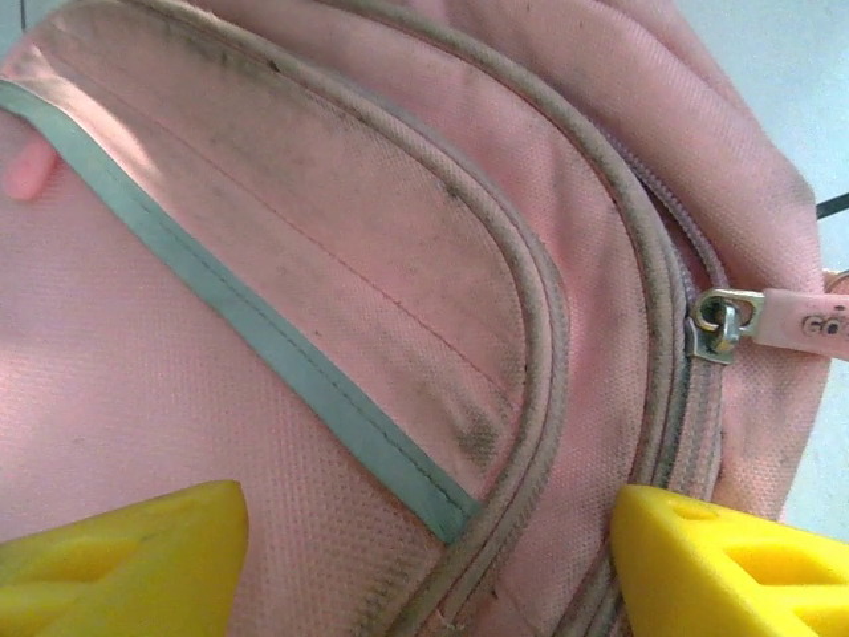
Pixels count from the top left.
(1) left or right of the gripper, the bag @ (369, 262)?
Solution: Left, that's it.
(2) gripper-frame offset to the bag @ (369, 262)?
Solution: It's 1.4 cm left, 3.0 cm up and 4.7 cm forward in the gripper's frame.
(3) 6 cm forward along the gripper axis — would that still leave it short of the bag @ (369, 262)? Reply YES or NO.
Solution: NO.
